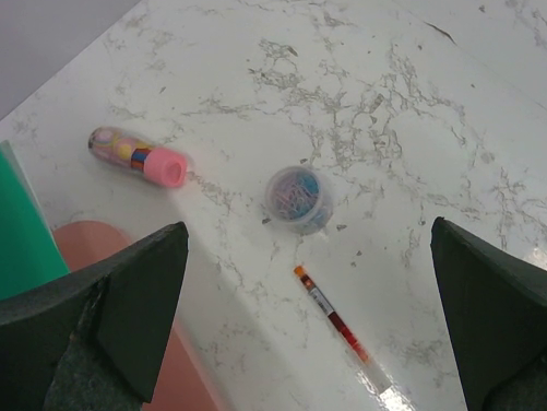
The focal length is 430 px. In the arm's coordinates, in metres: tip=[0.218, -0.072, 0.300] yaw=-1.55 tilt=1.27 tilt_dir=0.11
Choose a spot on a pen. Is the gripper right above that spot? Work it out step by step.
Pen: at (375, 375)
Going straight down, the gripper lands at: (396, 305)
Error right in the image ≈ -0.024 m
Error up in the image ≈ -0.063 m
Image right, in the arm's axes = (cos(yaw), sin(yaw)) = (cos(-1.55), sin(-1.55)) = (0.021, -1.000)
Image up, in the arm's axes = (-sin(yaw), cos(yaw)) = (1.000, 0.021)
Move = error right × image right + error up × image up = -0.024 × (0.021, -1.000) + (-0.063) × (1.000, 0.021) = (-0.064, 0.023) m
New position = tip + move = (0.218, -0.072) + (-0.064, 0.023) = (0.154, -0.049) m
Length of the move = √((-0.064)² + 0.023²) = 0.068 m
Lined up (within 0.02 m)? 0.068 ≥ 0.02, so no
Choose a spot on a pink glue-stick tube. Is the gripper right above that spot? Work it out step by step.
Pink glue-stick tube: at (161, 165)
Going straight down, the gripper lands at: (396, 305)
Error right in the image ≈ -0.249 m
Error up in the image ≈ 0.156 m
Image right, in the arm's axes = (cos(yaw), sin(yaw)) = (cos(-1.55), sin(-1.55)) = (0.021, -1.000)
Image up, in the arm's axes = (-sin(yaw), cos(yaw)) = (1.000, 0.021)
Move = error right × image right + error up × image up = -0.249 × (0.021, -1.000) + 0.156 × (1.000, 0.021) = (0.151, 0.252) m
New position = tip + move = (0.218, -0.072) + (0.151, 0.252) = (0.369, 0.180) m
Length of the move = √(0.151² + 0.252²) = 0.294 m
Lined up (within 0.02 m)? 0.294 ≥ 0.02, so no
